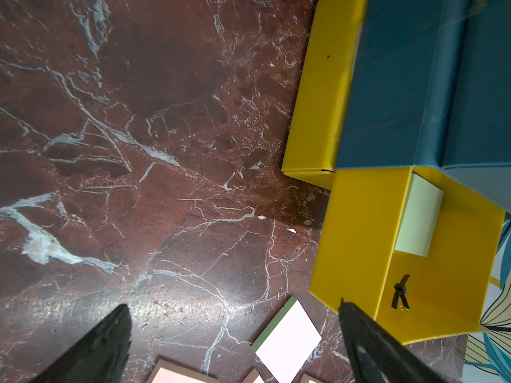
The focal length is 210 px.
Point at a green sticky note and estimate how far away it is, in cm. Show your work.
Position in the image: (424, 196)
Edge pixels: (411, 253), (427, 181)
Span in the image = √((427 − 411)² + (253 − 181)²) = 74 px
Physical span ≈ 7.7 cm
Distance from the camera = focal length × physical span / span in the image = 210 × 7.7 / 74 = 21.9 cm
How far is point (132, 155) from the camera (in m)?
0.192
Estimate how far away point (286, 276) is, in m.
0.276
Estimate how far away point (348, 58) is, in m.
0.202
